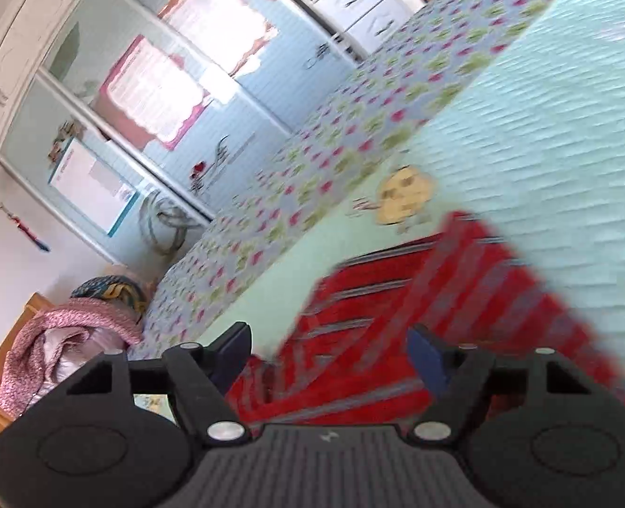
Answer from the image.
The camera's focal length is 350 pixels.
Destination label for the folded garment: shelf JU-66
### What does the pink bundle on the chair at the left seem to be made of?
Soft fabric

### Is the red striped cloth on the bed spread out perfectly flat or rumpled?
It is rumpled, with visible folds.

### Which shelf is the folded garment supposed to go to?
Shelf JU-66

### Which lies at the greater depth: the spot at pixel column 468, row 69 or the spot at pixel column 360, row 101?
The spot at pixel column 360, row 101

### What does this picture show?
A tilted view from a gripper shows a red striped cloth lying on a pale green bed cover, with papers on the furniture behind and a pile of clothes on a chair.

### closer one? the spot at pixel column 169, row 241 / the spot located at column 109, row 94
The spot located at column 109, row 94

